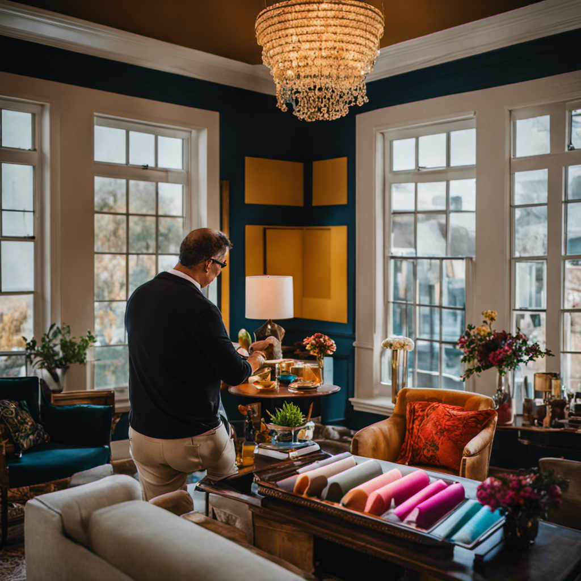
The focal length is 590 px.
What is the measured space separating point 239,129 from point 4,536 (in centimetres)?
376

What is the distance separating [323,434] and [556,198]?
9.00ft

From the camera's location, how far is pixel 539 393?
3947 mm

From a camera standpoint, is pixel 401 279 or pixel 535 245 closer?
pixel 535 245

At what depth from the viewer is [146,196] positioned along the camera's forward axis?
503 cm

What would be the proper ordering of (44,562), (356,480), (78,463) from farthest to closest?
1. (78,463)
2. (356,480)
3. (44,562)

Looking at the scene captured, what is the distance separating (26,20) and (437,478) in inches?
157

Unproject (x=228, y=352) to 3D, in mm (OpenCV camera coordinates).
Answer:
(-249, 249, 2379)

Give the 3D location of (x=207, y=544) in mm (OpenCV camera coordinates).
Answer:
(-188, 575, 1344)

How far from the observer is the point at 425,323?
197 inches

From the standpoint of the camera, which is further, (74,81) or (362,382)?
(362,382)

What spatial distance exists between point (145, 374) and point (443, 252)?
3.18 metres

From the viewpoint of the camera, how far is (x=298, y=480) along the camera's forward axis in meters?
2.21

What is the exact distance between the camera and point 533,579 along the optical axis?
172 cm

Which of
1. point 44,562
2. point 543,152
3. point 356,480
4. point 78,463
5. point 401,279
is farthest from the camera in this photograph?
point 401,279

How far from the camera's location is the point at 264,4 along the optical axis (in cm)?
399

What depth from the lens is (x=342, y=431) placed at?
17.6 feet

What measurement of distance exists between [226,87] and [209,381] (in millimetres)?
3650

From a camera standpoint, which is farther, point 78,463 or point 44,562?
point 78,463

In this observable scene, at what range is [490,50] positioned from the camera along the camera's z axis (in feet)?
14.5

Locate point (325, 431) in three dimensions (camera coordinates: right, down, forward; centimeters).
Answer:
(31, 127, 535)

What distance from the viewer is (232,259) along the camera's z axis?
5.47m

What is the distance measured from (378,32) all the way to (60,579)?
2.87 meters
